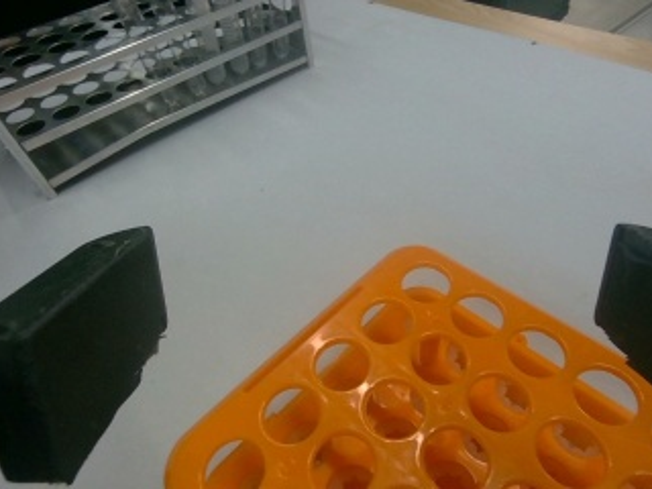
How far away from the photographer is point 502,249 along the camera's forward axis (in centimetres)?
23.2

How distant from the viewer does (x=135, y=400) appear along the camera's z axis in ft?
0.664

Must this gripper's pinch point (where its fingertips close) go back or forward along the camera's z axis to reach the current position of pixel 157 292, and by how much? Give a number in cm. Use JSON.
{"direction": "back", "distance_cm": 2.6}

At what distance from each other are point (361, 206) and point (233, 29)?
18.8 cm

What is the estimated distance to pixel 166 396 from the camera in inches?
7.94

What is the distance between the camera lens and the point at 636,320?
7.4 centimetres

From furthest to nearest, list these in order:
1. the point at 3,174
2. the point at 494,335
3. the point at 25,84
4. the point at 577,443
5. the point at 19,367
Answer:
the point at 3,174 → the point at 25,84 → the point at 494,335 → the point at 577,443 → the point at 19,367

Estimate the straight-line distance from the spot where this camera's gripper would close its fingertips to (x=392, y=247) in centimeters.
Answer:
13.4

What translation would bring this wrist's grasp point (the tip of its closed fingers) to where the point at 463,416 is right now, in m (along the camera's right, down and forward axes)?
(0.026, 0.045, 0.017)

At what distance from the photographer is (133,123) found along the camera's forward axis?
333 millimetres

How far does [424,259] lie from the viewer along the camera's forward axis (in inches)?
6.79

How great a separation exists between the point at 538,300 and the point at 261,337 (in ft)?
0.441

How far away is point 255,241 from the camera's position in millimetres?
261

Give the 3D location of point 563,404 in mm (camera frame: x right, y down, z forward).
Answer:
(71, 48, 128)

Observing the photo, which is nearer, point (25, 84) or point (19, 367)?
point (19, 367)

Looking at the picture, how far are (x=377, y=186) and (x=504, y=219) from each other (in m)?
0.079

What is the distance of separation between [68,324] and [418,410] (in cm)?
10.5

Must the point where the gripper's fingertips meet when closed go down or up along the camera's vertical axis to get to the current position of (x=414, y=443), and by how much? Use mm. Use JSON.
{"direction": "down", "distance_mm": 51}

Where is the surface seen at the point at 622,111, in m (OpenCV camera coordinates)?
(0.210, -0.095, 0.301)

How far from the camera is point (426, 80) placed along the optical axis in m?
0.362

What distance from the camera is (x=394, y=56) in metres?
0.398

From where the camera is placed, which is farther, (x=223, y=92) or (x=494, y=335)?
(x=223, y=92)

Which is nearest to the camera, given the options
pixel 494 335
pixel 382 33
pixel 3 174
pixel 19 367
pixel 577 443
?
pixel 19 367

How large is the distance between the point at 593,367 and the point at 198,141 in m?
0.298

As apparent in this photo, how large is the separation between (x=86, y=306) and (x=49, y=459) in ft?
0.068

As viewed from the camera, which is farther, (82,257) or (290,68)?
(290,68)

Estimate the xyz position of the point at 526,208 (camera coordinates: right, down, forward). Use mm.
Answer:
(116, -21, 249)
